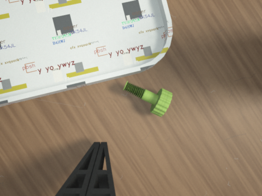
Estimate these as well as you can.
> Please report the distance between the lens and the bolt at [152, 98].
4.7 inches
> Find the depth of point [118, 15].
5.1 inches
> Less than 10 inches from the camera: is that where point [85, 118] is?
Yes
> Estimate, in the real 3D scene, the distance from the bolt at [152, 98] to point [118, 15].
2.6 inches
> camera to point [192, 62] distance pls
5.4 inches
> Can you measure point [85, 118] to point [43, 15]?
3.2 inches
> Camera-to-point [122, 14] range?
5.1 inches
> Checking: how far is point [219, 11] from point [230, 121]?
3.5 inches
